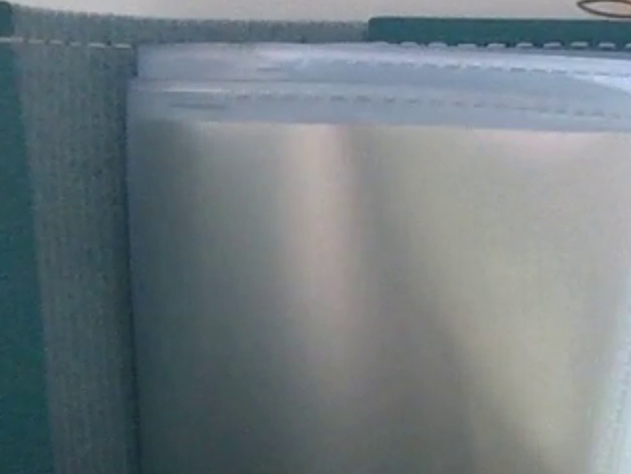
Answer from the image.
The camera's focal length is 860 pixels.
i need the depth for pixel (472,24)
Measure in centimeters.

9 cm

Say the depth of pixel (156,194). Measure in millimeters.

83 mm

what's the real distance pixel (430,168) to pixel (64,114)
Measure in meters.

0.04 m

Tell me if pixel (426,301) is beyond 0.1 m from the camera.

No

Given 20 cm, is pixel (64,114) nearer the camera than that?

Yes

